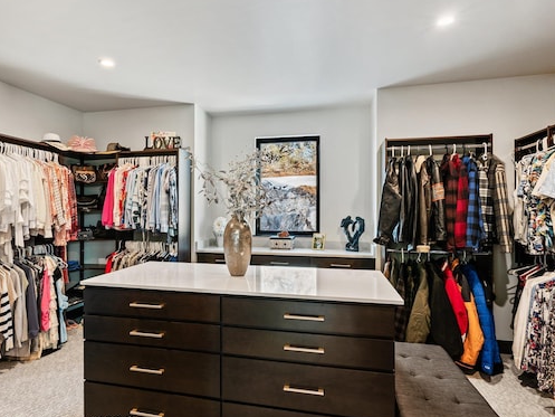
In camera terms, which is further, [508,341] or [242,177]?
[508,341]

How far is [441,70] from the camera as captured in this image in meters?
3.21

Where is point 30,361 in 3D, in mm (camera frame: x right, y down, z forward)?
(-2179, 1350, 2820)

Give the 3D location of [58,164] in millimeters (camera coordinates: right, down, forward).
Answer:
(-2345, -466, 3428)

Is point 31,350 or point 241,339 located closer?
point 241,339

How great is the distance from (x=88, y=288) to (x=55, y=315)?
1733 millimetres

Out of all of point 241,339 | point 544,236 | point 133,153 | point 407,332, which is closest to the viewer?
point 241,339

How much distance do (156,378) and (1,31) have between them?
8.31 feet

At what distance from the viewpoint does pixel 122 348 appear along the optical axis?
1752 mm

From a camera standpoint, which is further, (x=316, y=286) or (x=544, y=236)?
(x=544, y=236)

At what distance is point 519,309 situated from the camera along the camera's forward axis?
2.86 m

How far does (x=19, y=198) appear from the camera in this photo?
9.01ft

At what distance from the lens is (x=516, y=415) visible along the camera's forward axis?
7.92ft

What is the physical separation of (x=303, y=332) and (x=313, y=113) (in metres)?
3.34

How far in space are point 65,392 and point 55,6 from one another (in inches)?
103

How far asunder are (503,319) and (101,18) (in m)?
4.23

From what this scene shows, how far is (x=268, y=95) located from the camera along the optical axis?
3775mm

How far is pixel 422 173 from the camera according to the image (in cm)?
327

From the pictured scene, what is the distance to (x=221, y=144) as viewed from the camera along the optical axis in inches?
180

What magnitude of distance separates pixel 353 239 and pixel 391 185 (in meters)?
0.99

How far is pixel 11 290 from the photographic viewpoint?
267cm

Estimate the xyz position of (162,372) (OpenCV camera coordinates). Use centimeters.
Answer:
(-60, 85, 171)

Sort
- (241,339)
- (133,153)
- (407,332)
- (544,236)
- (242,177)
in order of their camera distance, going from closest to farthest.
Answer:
(241,339) < (242,177) < (544,236) < (407,332) < (133,153)
